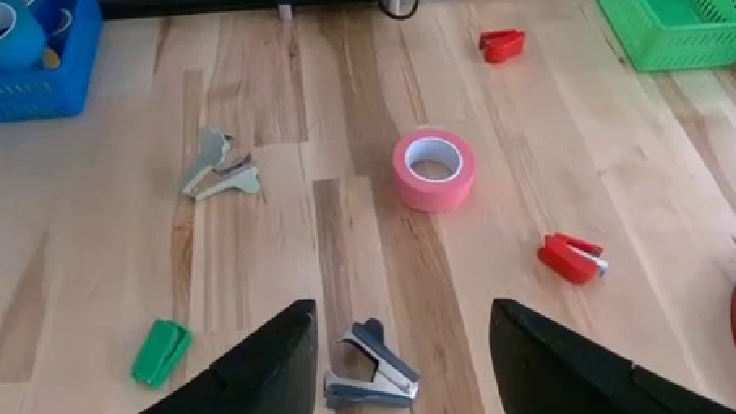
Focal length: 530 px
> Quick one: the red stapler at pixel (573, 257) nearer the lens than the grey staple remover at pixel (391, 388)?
Nope
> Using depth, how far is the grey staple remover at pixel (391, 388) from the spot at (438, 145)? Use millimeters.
187
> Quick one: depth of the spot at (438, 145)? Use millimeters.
403
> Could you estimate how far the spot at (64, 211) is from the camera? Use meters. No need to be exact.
0.39
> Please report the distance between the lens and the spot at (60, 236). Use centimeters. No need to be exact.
37
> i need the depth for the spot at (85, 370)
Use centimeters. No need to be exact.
32
